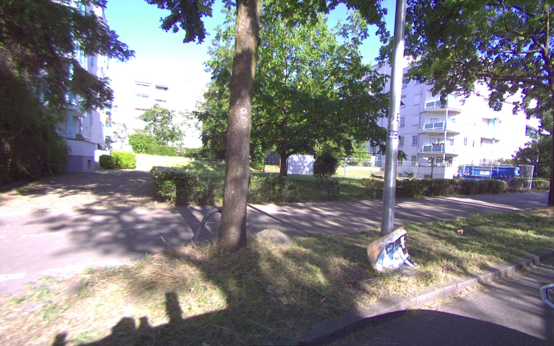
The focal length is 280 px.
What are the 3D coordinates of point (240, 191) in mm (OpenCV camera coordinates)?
(-493, 199, 3667)

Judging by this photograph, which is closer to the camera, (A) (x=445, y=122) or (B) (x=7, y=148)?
(B) (x=7, y=148)

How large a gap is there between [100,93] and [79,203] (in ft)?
12.0

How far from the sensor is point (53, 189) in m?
9.42

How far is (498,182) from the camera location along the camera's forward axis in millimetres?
18748

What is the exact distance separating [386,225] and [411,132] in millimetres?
40642

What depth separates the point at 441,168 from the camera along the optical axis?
3512 centimetres

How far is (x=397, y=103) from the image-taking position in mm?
3968

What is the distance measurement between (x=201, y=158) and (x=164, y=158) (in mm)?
4569

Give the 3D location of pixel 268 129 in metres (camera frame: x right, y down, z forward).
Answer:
(-0.57, -2.25, 14.68)

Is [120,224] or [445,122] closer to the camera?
[120,224]

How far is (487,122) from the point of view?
41505 mm

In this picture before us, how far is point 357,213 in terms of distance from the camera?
8.56 metres

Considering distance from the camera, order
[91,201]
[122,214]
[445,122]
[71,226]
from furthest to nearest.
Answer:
[445,122] → [91,201] → [122,214] → [71,226]

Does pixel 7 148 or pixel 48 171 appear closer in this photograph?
pixel 7 148

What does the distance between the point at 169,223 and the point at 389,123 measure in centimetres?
476

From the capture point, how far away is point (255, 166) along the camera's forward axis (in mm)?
31361

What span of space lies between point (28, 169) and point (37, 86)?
379cm

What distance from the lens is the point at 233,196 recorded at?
11.9ft

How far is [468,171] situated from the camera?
80.1 ft

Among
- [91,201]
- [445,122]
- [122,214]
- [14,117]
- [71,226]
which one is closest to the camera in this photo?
[71,226]

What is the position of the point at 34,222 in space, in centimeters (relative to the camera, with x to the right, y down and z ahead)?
(-472, 87, 548)

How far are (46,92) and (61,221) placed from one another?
494cm
